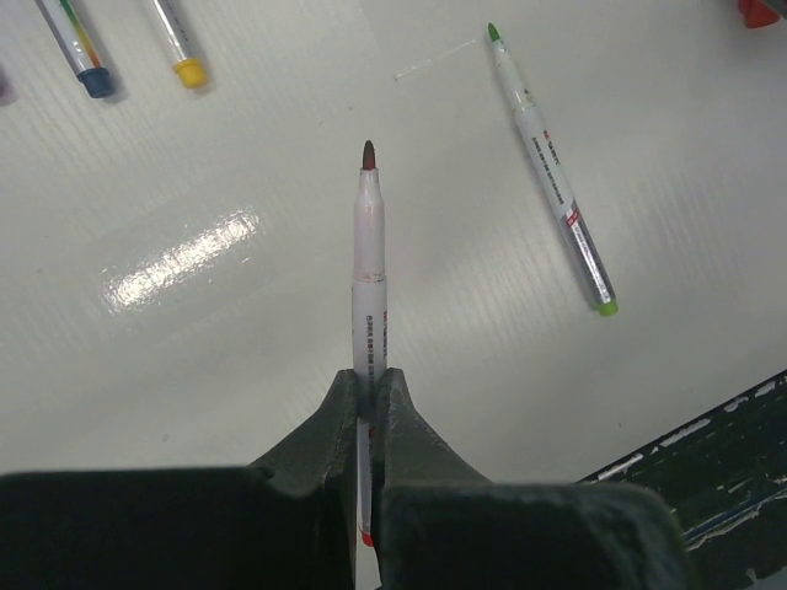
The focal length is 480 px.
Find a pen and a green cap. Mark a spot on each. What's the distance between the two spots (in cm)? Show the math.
Pen: at (539, 146), depth ≈ 19.7 cm
Green cap: at (608, 310), depth ≈ 21.7 cm
Gap across the image ≈ 7.8 cm
Depth gap = 21.7 − 19.7 = 2.0 cm
Distance = √(gap across the image² + depth gap²) = √(7.8² + 2.0²) = 8.1 cm
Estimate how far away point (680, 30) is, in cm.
20.1
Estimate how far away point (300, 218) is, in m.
0.199
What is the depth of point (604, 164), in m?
0.210
